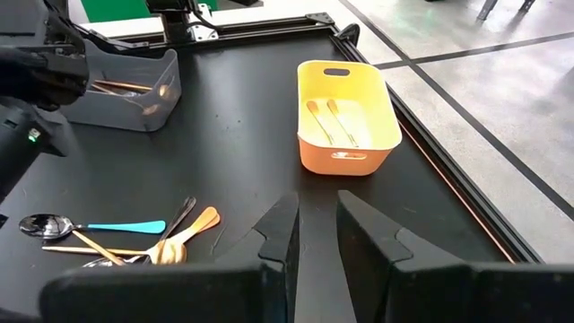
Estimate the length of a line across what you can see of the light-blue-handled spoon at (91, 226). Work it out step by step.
Physical size ≈ 18.2 cm
Edge pixels: (20, 226), (165, 226)
Size in pixels = 165 - 20 = 145 px
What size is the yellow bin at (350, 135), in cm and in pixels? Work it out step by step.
Physical size ≈ 16.7 cm
Edge pixels: (299, 117), (395, 117)
Size in pixels = 395 - 299 = 96 px
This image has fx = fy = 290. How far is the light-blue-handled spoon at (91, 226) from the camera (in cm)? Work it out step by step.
Depth = focal length · physical size / size in pixels = 290 · 18.2 / 145 = 36.4 cm
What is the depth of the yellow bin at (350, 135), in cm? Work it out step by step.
Depth = focal length · physical size / size in pixels = 290 · 16.7 / 96 = 50.4 cm
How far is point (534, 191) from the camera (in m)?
1.402
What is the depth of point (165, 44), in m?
0.672
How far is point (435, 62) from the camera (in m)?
2.134
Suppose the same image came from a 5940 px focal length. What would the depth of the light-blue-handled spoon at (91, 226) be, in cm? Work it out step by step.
Depth = focal length · physical size / size in pixels = 5940 · 18.2 / 145 = 745.6 cm
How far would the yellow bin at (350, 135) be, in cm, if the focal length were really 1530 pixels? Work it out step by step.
Depth = focal length · physical size / size in pixels = 1530 · 16.7 / 96 = 266.2 cm
